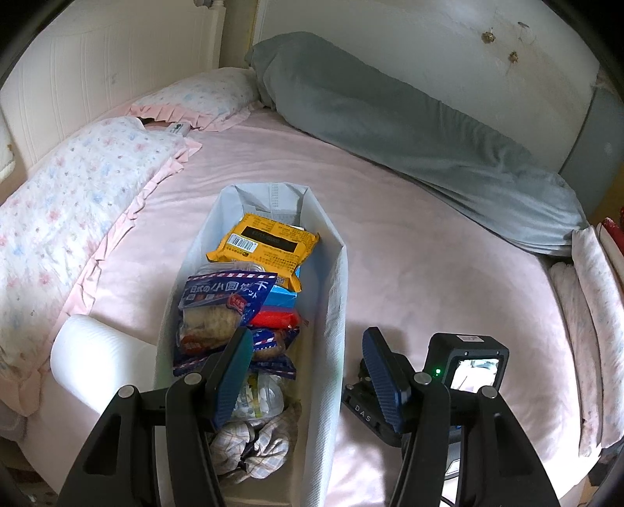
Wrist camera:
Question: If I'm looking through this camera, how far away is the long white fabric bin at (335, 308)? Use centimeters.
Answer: roughly 19.3 centimeters

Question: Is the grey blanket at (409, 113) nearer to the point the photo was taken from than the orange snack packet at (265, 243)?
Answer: no

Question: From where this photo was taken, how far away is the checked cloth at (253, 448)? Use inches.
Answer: roughly 5.7 inches

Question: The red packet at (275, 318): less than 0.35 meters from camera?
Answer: yes

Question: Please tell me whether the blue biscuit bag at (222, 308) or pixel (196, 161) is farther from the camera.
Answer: pixel (196, 161)

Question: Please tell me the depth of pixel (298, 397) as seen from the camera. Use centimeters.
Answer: roughly 21.2 centimeters

